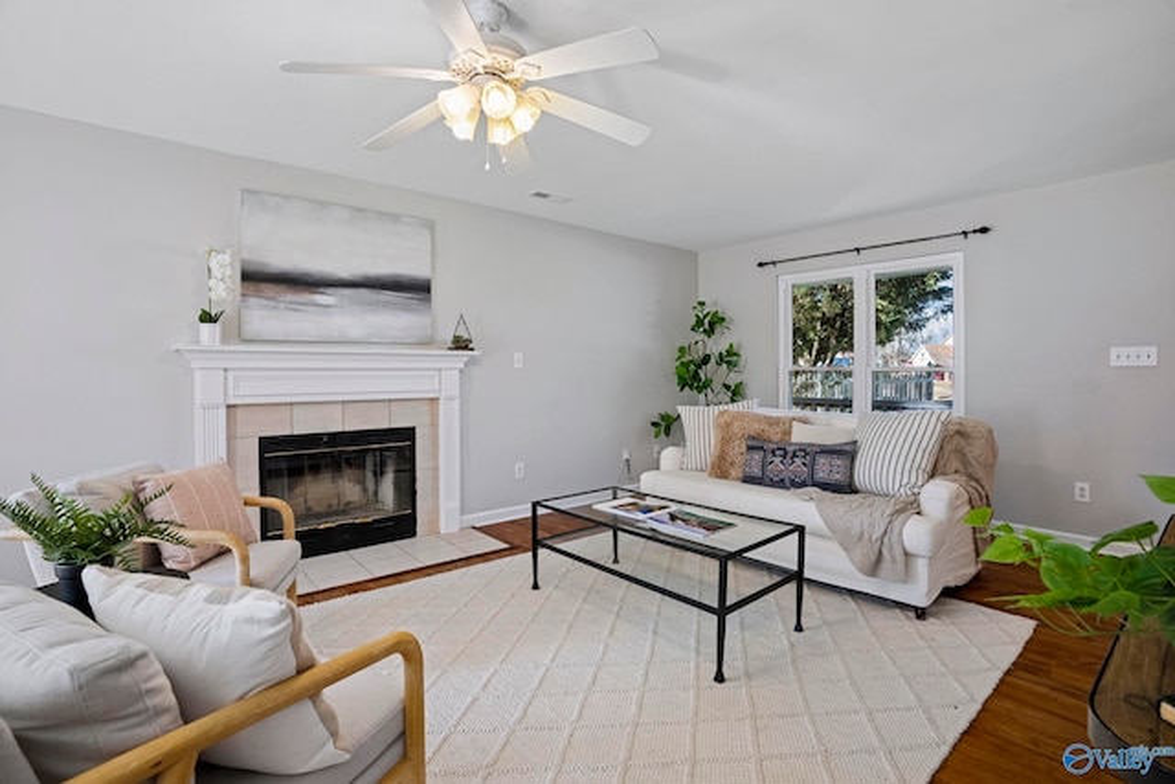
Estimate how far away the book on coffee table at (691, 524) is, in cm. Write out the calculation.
Edges: (646, 522), (736, 525)
Actual size ≈ 41.4 cm
Apparent size = √((736 − 646)² + (525 − 522)²) = 90 px
Focal length ≈ 590 px
Depth = focal length × actual size ÷ apparent size = 590 × 41.4 ÷ 90 = 271.4 cm
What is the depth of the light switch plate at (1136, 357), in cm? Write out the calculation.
Edges: (1108, 357), (1158, 356)
Actual size ≈ 30.0 cm
Apparent size = √((1158 − 1108)² + (357 − 356)²) = 50 px
Depth = focal length × actual size ÷ apparent size = 590 × 30.0 ÷ 50 = 354.0 cm
